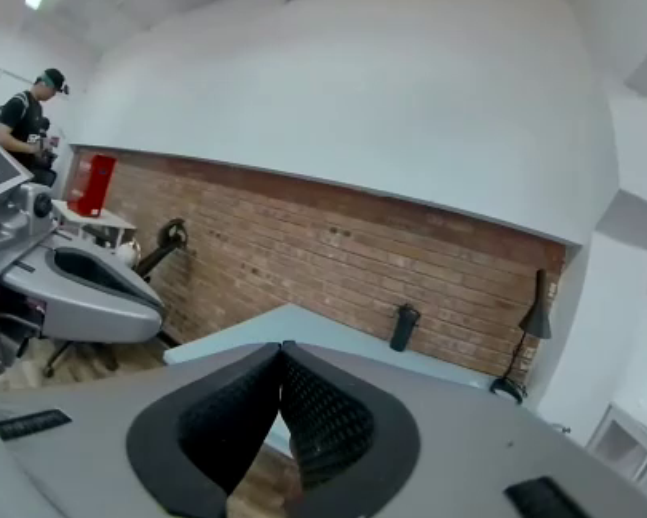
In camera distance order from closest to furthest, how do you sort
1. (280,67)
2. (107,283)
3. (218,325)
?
(107,283) < (280,67) < (218,325)

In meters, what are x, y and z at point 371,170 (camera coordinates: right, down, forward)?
(0.225, -0.395, 1.041)

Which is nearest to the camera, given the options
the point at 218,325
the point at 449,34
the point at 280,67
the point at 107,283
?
the point at 107,283

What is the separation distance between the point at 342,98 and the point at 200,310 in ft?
5.172

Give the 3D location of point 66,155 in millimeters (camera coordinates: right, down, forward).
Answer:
(-3676, -1368, 2063)

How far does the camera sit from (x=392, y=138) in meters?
1.004

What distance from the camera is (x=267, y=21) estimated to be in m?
1.156

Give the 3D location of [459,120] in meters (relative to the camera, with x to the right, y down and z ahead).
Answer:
(0.628, -0.587, 0.913)

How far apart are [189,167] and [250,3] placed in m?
1.430

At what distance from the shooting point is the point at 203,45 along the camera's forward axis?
1316 mm

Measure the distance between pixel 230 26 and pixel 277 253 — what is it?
1802 mm

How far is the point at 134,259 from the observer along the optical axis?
3.853 ft

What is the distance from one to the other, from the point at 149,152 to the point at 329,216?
63.48 inches

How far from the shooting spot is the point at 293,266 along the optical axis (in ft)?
4.285

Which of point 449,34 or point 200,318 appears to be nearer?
point 449,34

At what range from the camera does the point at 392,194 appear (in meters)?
1.046

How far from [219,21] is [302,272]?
2.116m

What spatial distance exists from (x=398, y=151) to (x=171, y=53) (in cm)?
223.3

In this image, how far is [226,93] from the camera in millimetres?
1258

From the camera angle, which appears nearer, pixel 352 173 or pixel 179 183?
pixel 352 173

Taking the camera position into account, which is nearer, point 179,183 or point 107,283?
point 107,283

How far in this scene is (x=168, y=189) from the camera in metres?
1.583

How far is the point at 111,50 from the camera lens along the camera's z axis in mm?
1856
